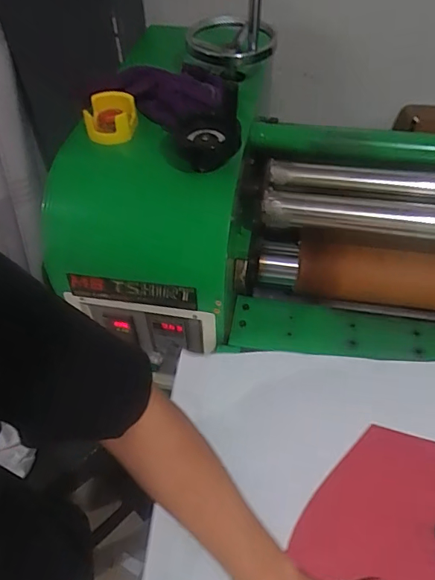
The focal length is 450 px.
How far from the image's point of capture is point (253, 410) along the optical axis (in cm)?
62.9

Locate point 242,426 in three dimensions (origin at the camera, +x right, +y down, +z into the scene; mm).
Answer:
(34, 186, 616)

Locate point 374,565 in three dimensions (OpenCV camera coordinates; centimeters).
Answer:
(18.0, 31.5, 51.9)

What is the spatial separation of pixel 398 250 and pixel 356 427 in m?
0.280

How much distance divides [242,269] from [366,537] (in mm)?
391

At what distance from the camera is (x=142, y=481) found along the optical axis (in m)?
0.425

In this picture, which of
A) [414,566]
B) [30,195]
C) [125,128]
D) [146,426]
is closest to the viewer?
[146,426]

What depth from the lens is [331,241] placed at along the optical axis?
697 mm

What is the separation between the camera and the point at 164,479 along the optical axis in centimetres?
41.7

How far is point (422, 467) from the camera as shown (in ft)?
1.899

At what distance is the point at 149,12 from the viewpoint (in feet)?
3.251

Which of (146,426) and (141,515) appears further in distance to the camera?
(141,515)

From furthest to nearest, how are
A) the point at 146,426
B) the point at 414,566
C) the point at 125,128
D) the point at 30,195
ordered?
the point at 30,195, the point at 125,128, the point at 414,566, the point at 146,426

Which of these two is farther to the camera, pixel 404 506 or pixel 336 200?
pixel 336 200

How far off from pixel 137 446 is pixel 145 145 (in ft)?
1.359

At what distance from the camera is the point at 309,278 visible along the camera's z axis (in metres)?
0.734

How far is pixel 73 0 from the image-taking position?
822mm

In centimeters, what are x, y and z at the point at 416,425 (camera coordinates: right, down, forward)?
(27.0, 18.3, 61.3)

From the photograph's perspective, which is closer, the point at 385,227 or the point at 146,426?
the point at 146,426

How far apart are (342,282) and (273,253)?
121 millimetres

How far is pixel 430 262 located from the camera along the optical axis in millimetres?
703

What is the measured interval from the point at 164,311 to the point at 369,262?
0.327 metres

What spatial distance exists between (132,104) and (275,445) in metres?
0.509
